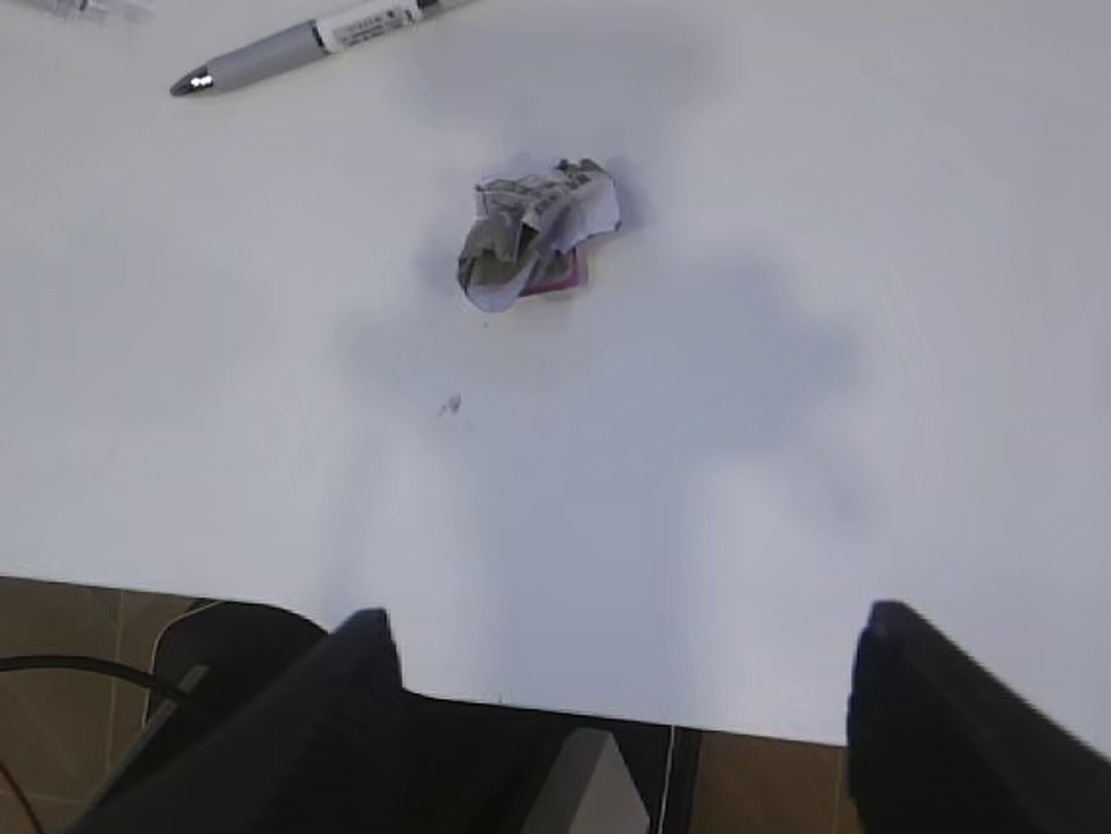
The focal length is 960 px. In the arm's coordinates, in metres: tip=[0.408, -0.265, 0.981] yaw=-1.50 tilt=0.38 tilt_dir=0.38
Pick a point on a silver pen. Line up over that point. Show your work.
Silver pen: at (305, 43)
Going straight down, the gripper lands at: (679, 468)
Offset right in the image ≈ -0.124 m
Offset up in the image ≈ 0.140 m
Image right, in the arm's axes = (cos(yaw), sin(yaw)) = (cos(-1.50), sin(-1.50)) = (0.071, -0.997)
Image up, in the arm's axes = (-sin(yaw), cos(yaw)) = (0.997, 0.071)
Move = offset right * image right + offset up * image up = -0.124 * (0.071, -0.997) + 0.140 * (0.997, 0.071) = (0.131, 0.134) m
Goal = tip + move = (0.408, -0.265) + (0.131, 0.134) = (0.539, -0.131) m
Length of the move = sqrt(0.131^2 + 0.134^2) = 0.187 m
Lined up already (within 0.02 m)? 0.187 >= 0.02, so no
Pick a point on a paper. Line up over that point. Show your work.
Paper: at (535, 215)
Going straight down, the gripper lands at: (679, 468)
Offset right in the image ≈ -0.043 m
Offset up in the image ≈ 0.079 m
Image right, in the arm's axes = (cos(yaw), sin(yaw)) = (cos(-1.50), sin(-1.50)) = (0.071, -0.997)
Image up, in the arm's axes = (-sin(yaw), cos(yaw)) = (0.997, 0.071)
Move = offset right * image right + offset up * image up = -0.043 * (0.071, -0.997) + 0.079 * (0.997, 0.071) = (0.076, 0.048) m
Goal = tip + move = (0.408, -0.265) + (0.076, 0.048) = (0.484, -0.217) m
Length of the move = sqrt(0.076^2 + 0.048^2) = 0.090 m
Lined up already (within 0.02 m)? 0.090 >= 0.02, so no
